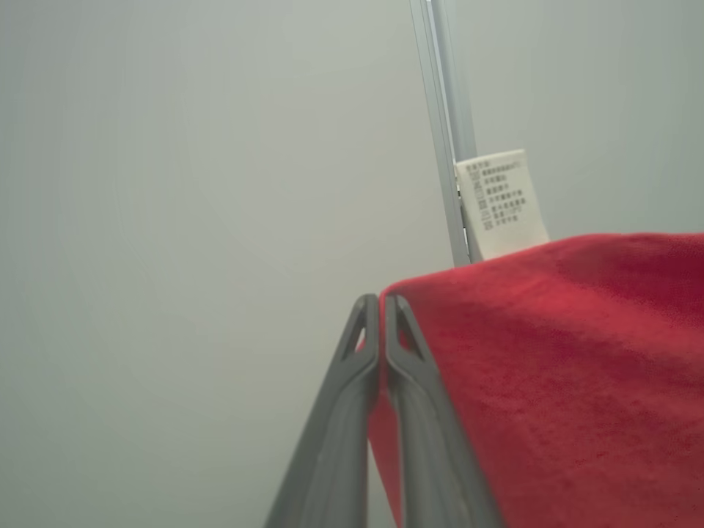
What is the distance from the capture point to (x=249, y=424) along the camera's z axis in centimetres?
62.3

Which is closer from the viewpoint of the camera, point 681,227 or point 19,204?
point 19,204

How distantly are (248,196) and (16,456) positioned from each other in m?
0.543

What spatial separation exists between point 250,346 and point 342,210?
0.266 meters

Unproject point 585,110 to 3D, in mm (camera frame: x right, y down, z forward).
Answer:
(423, -279, 609)

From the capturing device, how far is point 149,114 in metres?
0.536

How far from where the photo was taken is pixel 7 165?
0.525m

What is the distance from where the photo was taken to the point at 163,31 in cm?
52.1

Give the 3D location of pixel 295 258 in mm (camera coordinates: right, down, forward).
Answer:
(-91, -8, 595)

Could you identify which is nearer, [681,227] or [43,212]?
[43,212]

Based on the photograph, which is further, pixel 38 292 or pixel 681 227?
pixel 681 227

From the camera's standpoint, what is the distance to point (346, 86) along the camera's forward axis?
22.21 inches

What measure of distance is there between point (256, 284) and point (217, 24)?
0.389 meters

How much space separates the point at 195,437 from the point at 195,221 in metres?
0.350

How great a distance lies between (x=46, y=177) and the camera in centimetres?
53.4

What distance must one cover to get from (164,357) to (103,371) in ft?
0.300

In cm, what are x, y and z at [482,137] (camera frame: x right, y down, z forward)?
(22.7, -22.0, 60.7)

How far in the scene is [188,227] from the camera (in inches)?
22.33

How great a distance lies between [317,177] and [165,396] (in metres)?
0.422

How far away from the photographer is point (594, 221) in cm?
64.3

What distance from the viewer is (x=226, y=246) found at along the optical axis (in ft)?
1.897
